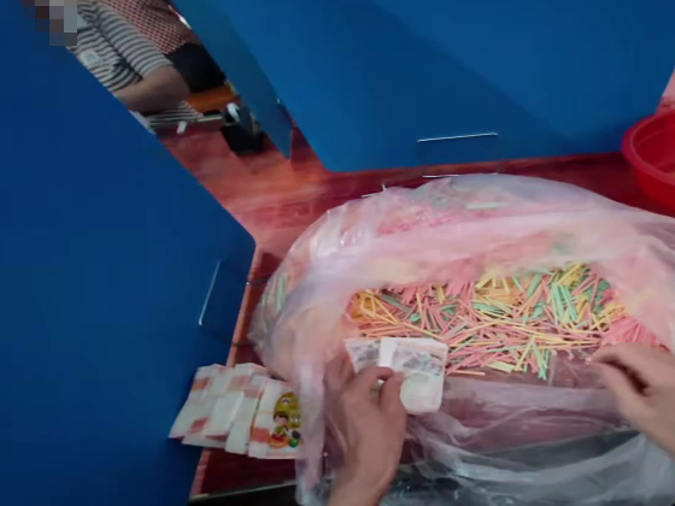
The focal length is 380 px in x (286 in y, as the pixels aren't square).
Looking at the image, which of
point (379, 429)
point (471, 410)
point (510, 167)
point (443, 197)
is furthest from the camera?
point (510, 167)

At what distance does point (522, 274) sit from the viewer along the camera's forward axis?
446 mm

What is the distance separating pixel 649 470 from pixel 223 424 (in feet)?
1.342

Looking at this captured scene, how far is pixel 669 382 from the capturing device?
7.78 inches

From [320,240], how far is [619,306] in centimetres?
39.7

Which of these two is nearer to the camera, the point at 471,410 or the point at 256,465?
the point at 471,410

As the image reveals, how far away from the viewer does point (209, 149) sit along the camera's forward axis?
1.129 metres

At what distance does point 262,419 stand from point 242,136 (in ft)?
2.829

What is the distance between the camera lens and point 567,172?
2.117 feet

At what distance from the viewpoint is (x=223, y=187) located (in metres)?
0.970

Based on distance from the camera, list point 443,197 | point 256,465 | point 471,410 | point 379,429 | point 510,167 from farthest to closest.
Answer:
1. point 510,167
2. point 443,197
3. point 256,465
4. point 471,410
5. point 379,429

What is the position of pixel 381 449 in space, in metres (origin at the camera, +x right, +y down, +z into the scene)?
(0.032, 0.220, 0.289)

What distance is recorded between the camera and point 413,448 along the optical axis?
0.350 metres

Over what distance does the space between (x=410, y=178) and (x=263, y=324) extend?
484 millimetres

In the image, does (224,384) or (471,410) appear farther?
(224,384)

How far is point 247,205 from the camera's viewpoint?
0.875 m

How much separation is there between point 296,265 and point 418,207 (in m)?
0.195

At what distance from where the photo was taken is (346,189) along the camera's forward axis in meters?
0.816

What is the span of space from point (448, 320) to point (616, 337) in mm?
207

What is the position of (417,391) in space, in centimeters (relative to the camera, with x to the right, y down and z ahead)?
(8.1, 19.8, 37.6)

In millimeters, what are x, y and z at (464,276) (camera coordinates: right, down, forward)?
(159, 37, 463)

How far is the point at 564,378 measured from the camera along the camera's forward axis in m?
0.340

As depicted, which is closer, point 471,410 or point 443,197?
point 471,410
